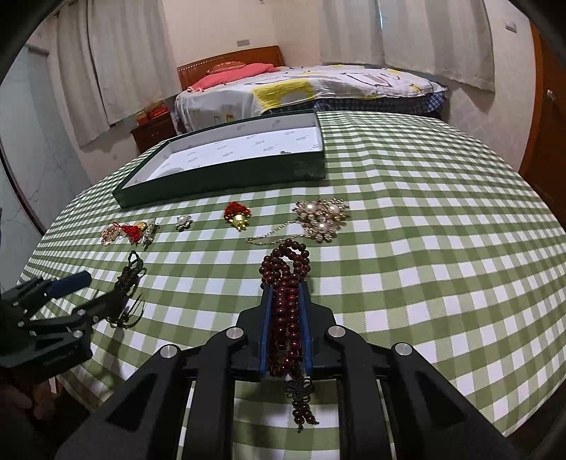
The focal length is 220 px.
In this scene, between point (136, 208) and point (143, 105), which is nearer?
point (136, 208)

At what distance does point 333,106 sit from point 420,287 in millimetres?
773

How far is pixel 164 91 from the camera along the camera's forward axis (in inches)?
67.65

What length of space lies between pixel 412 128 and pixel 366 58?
5.468 ft

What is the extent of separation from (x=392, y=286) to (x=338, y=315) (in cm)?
4.3

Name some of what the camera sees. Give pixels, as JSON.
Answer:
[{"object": "dark red bead bracelet", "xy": [285, 280]}]

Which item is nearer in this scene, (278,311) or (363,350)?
(363,350)

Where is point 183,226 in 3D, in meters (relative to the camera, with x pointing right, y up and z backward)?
(-0.110, 0.011, -0.215)

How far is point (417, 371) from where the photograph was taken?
50 millimetres

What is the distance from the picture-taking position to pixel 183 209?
24.4 centimetres

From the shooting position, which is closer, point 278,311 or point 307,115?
point 278,311

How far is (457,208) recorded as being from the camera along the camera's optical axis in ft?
0.571

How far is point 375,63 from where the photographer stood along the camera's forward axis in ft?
4.139

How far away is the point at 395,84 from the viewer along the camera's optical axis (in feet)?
2.775

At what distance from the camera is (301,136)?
345mm

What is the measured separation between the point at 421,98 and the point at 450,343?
4.572 ft

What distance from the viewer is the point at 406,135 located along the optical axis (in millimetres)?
320

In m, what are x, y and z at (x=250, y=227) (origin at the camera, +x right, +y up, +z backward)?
(-0.033, 0.009, -0.200)
